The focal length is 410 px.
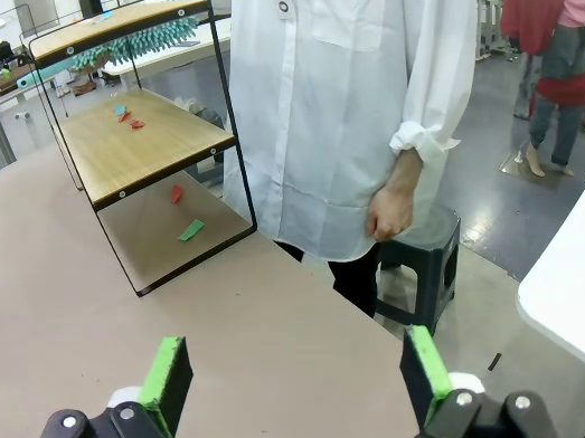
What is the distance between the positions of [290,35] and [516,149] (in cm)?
237.8

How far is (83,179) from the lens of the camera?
1.581ft

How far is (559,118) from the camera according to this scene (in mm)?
1965

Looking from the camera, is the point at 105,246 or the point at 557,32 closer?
the point at 105,246

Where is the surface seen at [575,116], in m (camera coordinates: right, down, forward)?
(1.640, -0.596, 1.876)

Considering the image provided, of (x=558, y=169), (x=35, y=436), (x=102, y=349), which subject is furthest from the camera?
(x=558, y=169)

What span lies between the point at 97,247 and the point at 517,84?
12.678 feet

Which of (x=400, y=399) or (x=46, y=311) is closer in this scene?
(x=400, y=399)

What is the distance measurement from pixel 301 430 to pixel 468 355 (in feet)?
3.666

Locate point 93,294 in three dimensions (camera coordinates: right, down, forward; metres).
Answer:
(-0.294, 0.111, 0.538)

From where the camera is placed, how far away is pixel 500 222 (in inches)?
72.97

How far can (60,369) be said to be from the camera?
0.434 meters

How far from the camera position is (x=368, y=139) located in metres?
0.565

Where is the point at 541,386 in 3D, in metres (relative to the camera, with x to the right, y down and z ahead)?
(0.847, 0.557, 1.094)

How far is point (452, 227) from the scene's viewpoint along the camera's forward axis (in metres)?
1.234

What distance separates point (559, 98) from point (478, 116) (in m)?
0.963

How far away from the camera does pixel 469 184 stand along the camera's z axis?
2.135 meters

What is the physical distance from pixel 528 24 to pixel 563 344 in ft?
6.350

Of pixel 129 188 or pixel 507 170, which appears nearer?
pixel 129 188

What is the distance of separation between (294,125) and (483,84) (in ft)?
11.353

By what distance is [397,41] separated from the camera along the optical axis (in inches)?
19.20

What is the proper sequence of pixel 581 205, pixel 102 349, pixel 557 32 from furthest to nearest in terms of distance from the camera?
pixel 557 32
pixel 581 205
pixel 102 349

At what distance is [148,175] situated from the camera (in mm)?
463
